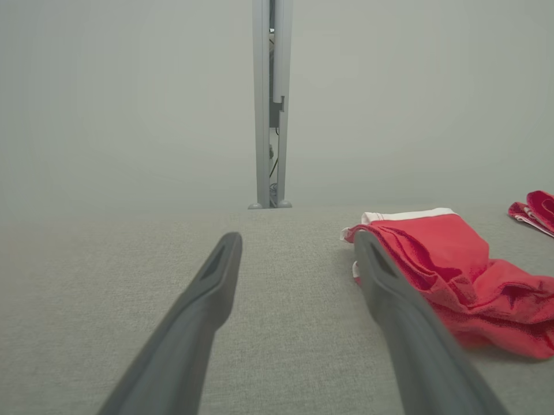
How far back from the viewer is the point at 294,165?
741 millimetres

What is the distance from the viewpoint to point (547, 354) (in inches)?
7.37

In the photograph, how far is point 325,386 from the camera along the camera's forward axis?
0.186 m

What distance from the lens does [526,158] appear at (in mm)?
764

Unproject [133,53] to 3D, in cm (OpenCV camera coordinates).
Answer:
(-28.3, -30.4, 59.2)

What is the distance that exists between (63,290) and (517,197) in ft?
3.654

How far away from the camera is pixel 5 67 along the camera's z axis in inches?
22.84

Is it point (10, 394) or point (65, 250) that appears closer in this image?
point (10, 394)

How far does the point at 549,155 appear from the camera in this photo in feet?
2.510

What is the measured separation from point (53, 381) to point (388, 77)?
75.2 centimetres

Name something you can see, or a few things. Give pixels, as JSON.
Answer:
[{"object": "garment", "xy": [453, 260]}]

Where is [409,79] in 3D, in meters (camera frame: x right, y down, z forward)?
(0.316, -0.306, 0.658)

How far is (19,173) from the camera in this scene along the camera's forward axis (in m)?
0.676

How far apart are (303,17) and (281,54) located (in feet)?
0.276

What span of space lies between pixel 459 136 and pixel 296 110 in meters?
0.448

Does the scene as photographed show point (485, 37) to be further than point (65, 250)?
Yes

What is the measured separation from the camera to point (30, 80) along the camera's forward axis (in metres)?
0.595

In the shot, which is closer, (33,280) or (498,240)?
(33,280)
